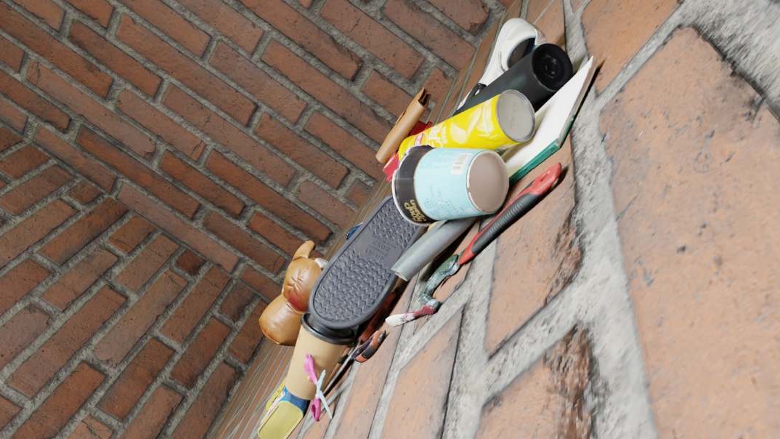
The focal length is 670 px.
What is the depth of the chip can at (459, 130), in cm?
92.6
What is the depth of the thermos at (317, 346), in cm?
109.2
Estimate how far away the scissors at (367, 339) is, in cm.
105.7
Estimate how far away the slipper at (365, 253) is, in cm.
108.6
